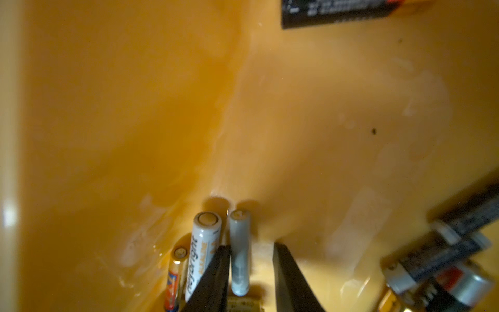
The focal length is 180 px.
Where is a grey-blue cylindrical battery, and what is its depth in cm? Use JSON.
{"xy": [240, 216], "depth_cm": 8.8}
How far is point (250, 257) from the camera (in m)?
0.094
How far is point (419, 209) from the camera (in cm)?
7.9
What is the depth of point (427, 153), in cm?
7.3
